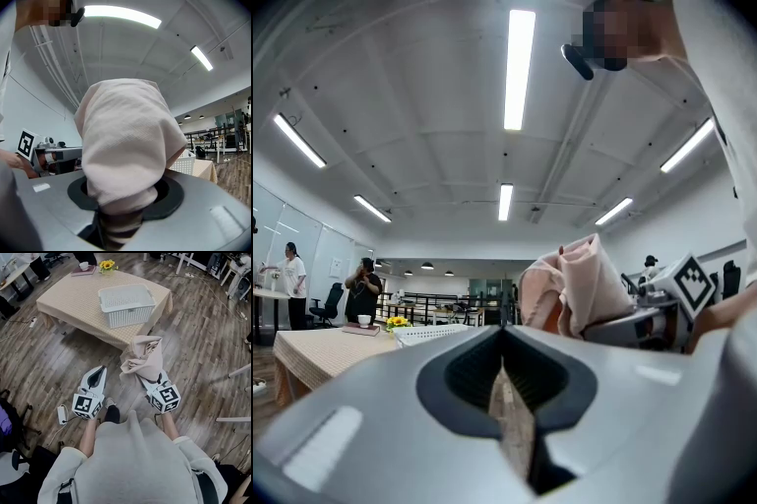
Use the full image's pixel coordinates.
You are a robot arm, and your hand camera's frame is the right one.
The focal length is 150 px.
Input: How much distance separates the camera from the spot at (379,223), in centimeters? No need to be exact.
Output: The depth is 404 cm.
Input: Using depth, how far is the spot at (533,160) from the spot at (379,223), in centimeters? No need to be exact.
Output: Estimated: 509 cm.
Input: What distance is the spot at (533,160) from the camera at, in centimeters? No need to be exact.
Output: I'd estimate 271 cm.
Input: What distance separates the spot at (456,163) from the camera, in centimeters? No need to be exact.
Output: The camera is 278 cm from the spot at (456,163).
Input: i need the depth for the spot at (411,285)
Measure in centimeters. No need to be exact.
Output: Its depth is about 516 cm.
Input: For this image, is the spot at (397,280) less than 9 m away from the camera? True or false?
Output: true
